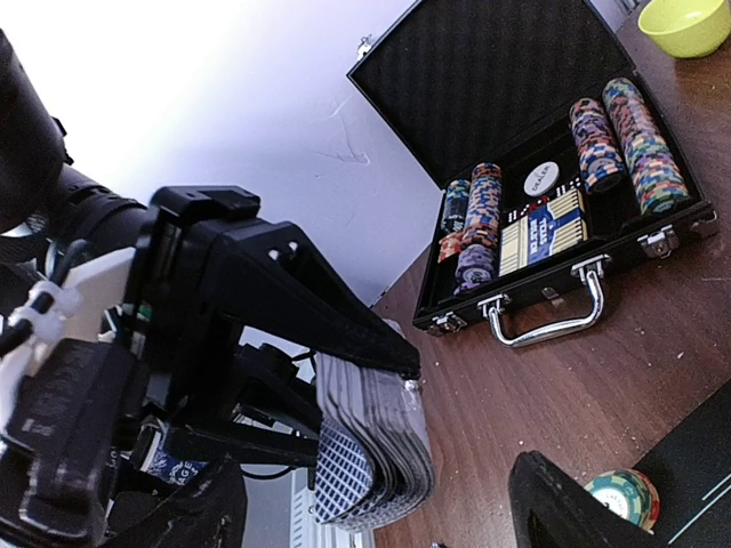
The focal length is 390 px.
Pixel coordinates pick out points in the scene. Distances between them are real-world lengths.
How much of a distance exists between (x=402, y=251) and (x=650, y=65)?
0.449 m

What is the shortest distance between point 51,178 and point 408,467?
15.9 cm

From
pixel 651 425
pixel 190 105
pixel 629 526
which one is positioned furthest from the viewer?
pixel 190 105

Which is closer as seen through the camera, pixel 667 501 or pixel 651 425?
pixel 667 501

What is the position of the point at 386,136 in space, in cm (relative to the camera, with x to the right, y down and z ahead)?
(2.2, -19.2, 53.1)

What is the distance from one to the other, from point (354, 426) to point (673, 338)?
0.709ft

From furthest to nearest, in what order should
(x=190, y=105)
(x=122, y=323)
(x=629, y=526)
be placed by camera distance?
(x=190, y=105), (x=122, y=323), (x=629, y=526)

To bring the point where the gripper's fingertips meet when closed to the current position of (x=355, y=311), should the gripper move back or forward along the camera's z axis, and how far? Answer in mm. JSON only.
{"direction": "forward", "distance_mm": 57}

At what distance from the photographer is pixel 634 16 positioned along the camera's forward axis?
386 mm

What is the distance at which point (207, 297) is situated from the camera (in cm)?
10.8

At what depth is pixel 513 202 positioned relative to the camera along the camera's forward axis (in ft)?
1.315

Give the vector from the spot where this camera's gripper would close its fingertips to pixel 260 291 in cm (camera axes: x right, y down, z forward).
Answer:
(-3.3, -4.9, 1.7)

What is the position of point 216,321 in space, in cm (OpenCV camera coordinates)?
(-6.3, 2.1, 14.9)

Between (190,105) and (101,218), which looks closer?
(101,218)

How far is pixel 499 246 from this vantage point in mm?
364

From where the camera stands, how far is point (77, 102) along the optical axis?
17.14 inches

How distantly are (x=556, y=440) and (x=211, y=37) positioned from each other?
1.935 ft

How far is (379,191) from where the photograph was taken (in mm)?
566

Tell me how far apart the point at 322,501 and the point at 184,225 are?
0.099 m

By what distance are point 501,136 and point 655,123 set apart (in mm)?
203

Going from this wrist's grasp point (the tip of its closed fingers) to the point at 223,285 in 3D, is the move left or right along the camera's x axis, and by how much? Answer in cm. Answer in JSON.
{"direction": "left", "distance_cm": 4.4}

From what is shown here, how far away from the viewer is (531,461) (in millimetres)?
82

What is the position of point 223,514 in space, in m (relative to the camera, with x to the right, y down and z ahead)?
(-0.037, 0.060, 0.078)

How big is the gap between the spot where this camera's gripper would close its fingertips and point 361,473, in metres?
0.012

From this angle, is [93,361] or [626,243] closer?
[93,361]

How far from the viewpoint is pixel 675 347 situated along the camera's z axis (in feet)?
0.608

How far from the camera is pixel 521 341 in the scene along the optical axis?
0.293 m
